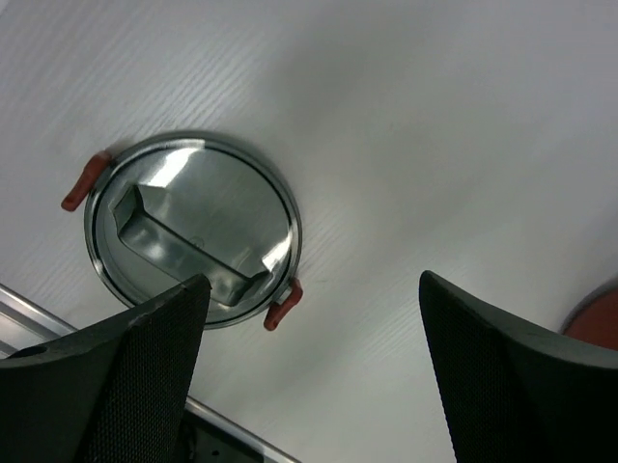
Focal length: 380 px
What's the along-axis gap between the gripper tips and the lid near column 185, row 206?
10.0 centimeters
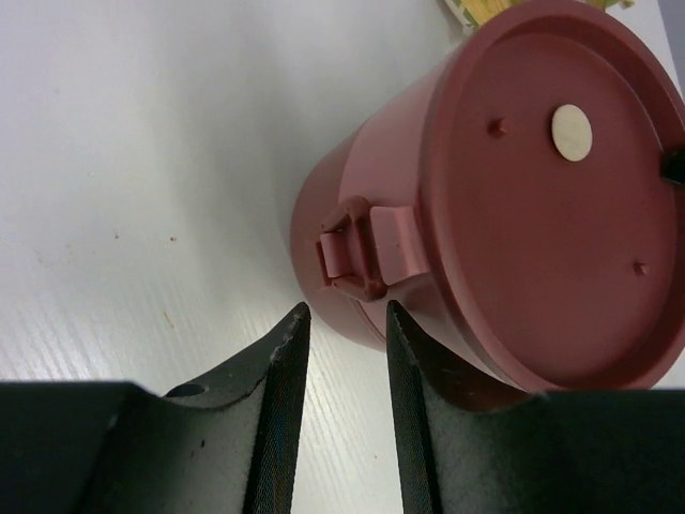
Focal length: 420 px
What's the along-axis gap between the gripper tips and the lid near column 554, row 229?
2.1 centimeters
